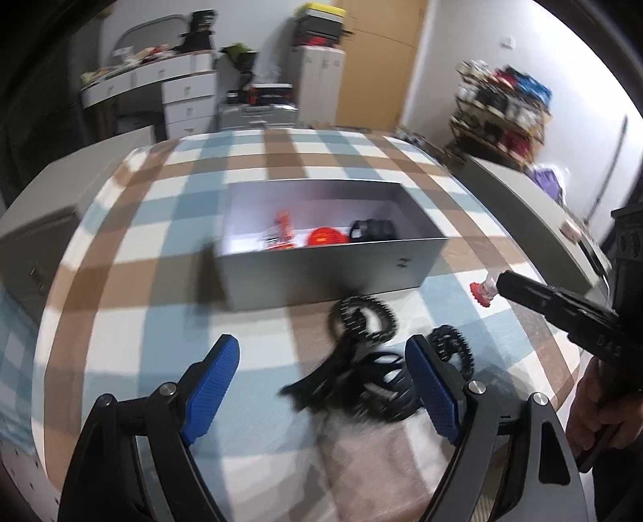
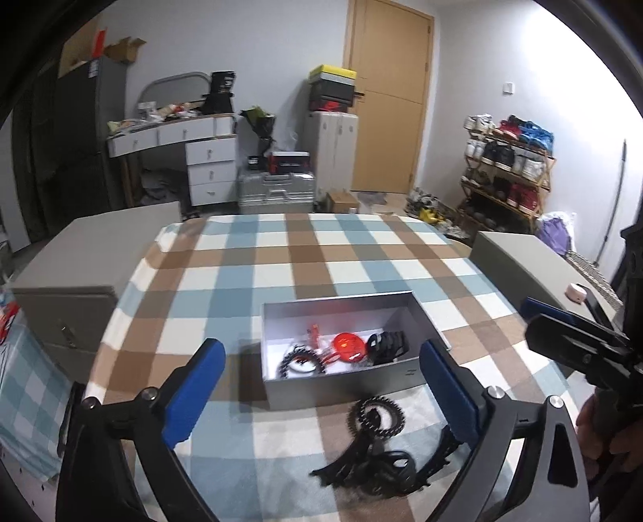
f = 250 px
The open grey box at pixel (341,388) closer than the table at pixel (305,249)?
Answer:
yes
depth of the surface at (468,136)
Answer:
In camera coordinates, the surface at (468,136) has a depth of 1584 millimeters.
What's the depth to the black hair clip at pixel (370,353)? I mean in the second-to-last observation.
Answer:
From where the picture was taken, the black hair clip at pixel (370,353) is about 145 millimeters away.
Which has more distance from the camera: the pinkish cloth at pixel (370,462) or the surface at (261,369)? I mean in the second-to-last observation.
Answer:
In terms of distance to the camera, between the surface at (261,369) and the pinkish cloth at pixel (370,462) the larger belongs to the surface at (261,369).
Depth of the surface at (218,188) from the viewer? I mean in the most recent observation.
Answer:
The surface at (218,188) lies at roughly 1528 millimeters from the camera.
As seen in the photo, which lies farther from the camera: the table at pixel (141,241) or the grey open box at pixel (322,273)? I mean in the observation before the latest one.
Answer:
Between the table at pixel (141,241) and the grey open box at pixel (322,273), the object deeper in the scene is the table.
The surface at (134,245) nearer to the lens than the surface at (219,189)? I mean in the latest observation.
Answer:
yes
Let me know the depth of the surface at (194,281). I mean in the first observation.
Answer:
The estimated depth of the surface at (194,281) from the camera is 204 millimeters.
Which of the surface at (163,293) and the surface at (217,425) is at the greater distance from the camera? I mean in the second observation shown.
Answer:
Of the surface at (163,293) and the surface at (217,425), the more remote from the camera is the surface at (163,293).
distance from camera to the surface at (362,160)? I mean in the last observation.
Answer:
The z-distance from the camera to the surface at (362,160) is 2151 millimeters.
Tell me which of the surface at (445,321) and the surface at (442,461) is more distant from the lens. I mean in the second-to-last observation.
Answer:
Checking the surface at (445,321) against the surface at (442,461), the farther from the camera turns out to be the surface at (445,321).
